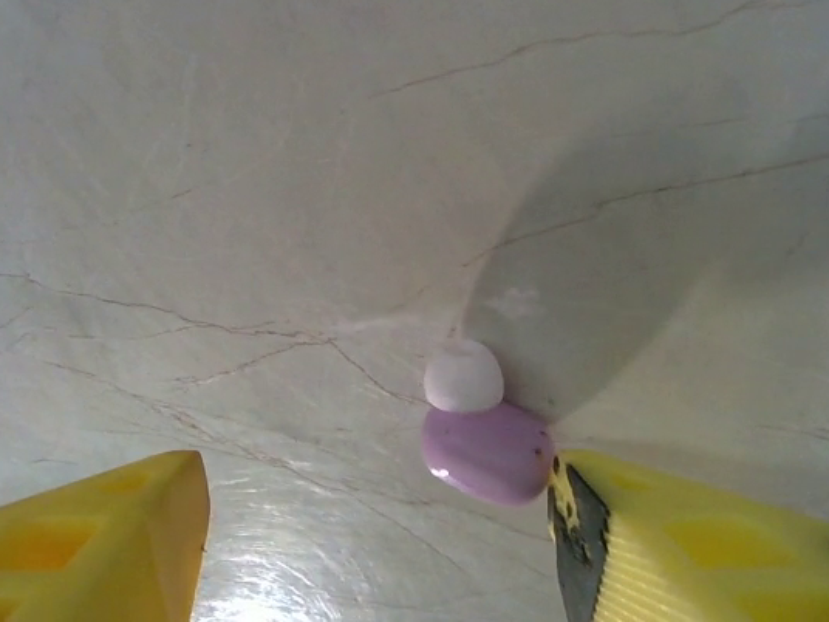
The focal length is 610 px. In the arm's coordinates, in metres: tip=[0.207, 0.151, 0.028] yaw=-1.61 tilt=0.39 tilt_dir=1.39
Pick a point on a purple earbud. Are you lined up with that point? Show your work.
Purple earbud: at (486, 449)
Where the gripper would land: (418, 405)
Offset right in the picture ~ 0.015 m
Offset up in the picture ~ 0.002 m
Picture right, in the arm's axes = (cos(yaw), sin(yaw)) = (cos(-1.61), sin(-1.61)) = (-0.039, -0.999)
Picture up, in the arm's axes = (-sin(yaw), cos(yaw)) = (0.999, -0.039)
Move = offset right * picture right + offset up * picture up = 0.015 * (-0.039, -0.999) + 0.002 * (0.999, -0.039) = (0.001, -0.015) m
Target = tip + move = (0.207, 0.151) + (0.001, -0.015) = (0.208, 0.136) m
Distance to move = sqrt(0.001**2 + (-0.015)**2) = 0.015 m
Lined up (within 0.02 m)? 0.015 < 0.02, so yes
